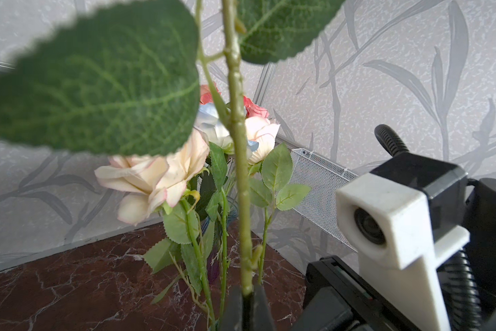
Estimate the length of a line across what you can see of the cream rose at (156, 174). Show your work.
True size ≈ 6.5 cm
Edge pixels: (123, 190), (208, 150)
Size in pixels = √((208 - 123)² + (190 - 150)²) = 94 px
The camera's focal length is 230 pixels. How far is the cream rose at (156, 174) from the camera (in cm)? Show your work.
Depth = focal length · true size / size in pixels = 230 · 6.5 / 94 = 15.9 cm
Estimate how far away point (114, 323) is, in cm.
46.9
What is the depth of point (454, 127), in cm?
61.9
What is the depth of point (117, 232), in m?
0.692
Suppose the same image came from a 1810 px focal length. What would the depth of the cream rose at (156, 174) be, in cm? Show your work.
Depth = focal length · true size / size in pixels = 1810 · 6.5 / 94 = 125.2 cm
